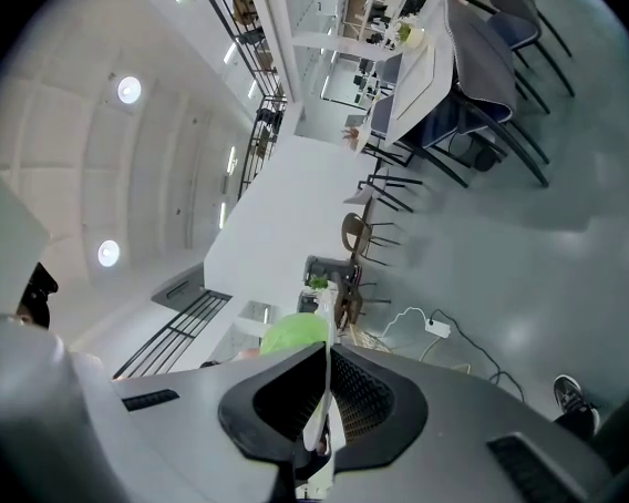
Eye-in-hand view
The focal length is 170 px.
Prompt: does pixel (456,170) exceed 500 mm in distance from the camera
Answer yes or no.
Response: Yes

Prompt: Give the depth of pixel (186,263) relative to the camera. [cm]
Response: 443.6 cm

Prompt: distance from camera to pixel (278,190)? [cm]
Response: 337.9 cm

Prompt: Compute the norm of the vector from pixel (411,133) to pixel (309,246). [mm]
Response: 2714 mm

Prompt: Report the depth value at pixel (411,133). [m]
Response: 0.925 m

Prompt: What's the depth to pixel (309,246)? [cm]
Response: 342.7 cm

